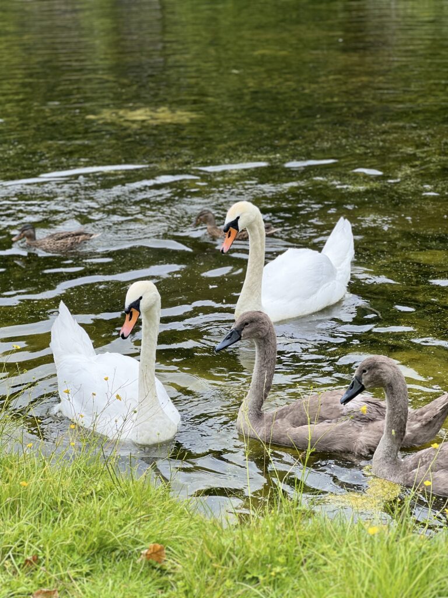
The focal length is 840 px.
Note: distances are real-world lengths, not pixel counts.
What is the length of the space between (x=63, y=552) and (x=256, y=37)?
28897mm

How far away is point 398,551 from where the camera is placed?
3.88 m

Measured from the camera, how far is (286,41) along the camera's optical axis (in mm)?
29281

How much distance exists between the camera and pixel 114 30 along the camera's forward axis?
3359cm

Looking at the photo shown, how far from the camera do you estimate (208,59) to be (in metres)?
26.0

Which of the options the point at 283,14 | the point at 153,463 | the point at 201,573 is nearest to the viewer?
the point at 201,573

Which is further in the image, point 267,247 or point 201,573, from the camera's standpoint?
point 267,247

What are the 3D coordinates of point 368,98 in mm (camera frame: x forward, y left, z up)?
(19125, -3289, 4552)

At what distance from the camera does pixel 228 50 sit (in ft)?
91.1

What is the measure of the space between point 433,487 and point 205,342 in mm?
3457

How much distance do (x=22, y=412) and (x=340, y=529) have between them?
145 inches

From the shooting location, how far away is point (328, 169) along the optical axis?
46.7ft

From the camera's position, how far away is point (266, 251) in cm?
1128

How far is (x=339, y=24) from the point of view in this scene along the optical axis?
32.4m

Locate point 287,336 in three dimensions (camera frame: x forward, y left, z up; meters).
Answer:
(8.73, -0.66, -0.39)

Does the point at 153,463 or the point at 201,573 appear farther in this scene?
the point at 153,463

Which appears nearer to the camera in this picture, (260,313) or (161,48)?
(260,313)

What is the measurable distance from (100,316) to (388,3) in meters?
32.8

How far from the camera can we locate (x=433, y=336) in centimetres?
823

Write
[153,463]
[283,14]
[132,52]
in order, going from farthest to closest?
[283,14] → [132,52] → [153,463]

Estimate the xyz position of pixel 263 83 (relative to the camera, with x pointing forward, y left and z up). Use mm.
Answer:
(21609, -1014, 5549)

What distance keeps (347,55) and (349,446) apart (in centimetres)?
2114

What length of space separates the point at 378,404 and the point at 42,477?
2.88 metres
